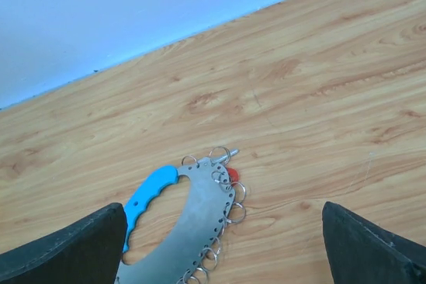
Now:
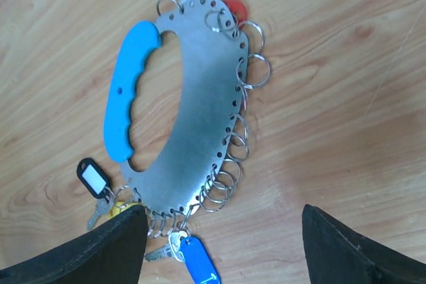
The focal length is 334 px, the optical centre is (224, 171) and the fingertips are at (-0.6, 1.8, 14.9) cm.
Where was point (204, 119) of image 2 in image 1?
[190, 236]
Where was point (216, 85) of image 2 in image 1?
[206, 215]
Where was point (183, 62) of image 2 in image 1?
[188, 196]
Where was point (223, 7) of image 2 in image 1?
[225, 171]
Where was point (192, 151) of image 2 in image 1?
[174, 257]
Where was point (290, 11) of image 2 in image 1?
[265, 184]
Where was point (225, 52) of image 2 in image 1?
[218, 197]
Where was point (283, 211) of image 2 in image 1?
out of view
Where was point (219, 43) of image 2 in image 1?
[216, 190]
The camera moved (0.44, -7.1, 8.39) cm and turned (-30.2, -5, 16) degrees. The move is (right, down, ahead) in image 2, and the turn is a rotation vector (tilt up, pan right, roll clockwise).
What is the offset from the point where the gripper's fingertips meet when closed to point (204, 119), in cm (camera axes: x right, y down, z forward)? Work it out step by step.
Same point in image 1: (190, 236)
Lens distortion: small
With the camera's turn undone = (190, 236) rotated by (30.2, 5, -16) degrees = (213, 60)
Parallax in y = 60 - 119 = -59 px
Pixels from centre = 60 - 171 = -111 px
Depth = (focal length * move down - pixels from centre * move ahead) / parallax = (334 * (-7.1) - (-111) * 8.39) / (-59) = (-2371.4 - (-931.29)) / (-59) = -1440.11 / (-59) = 24.4 cm
Right of the camera = (x - centre x) * depth / focal length = (204 - 224) * 24.4 / 334 = -1.5 cm
Down from the camera = (y - centre y) * depth / focal length = (119 - 171) * 24.4 / 334 = -3.8 cm
From the fingertips = (right, down, depth) - fingertips = (-1.5, -3.8, 24.4) - (-0.6, 1.8, 14.9) = (-0.9, -5.6, 9.5) cm
Would closing now pinch that exact spot? no
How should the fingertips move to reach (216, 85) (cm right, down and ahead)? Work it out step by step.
Same point in image 1: (206, 215)
Lens distortion: small
With the camera's turn undone = (206, 215) rotated by (30.2, 5, -16) degrees = (223, 33)
Parallax in y = 33 - 85 = -52 px
Pixels from centre = 33 - 171 = -138 px
Depth = (focal length * move down - pixels from centre * move ahead) / parallax = (334 * (-7.1) - (-138) * 8.39) / (-52) = (-2371.4 - (-1157.82)) / (-52) = -1213.58 / (-52) = 23.3 cm
Right of the camera = (x - centre x) * depth / focal length = (216 - 224) * 23.3 / 334 = -0.6 cm
Down from the camera = (y - centre y) * depth / focal length = (85 - 171) * 23.3 / 334 = -6.0 cm
From the fingertips = (right, down, depth) - fingertips = (-0.6, -6.0, 23.3) - (-0.6, 1.8, 14.9) = (0.0, -7.8, 8.4) cm
Would closing now pinch that exact spot? no
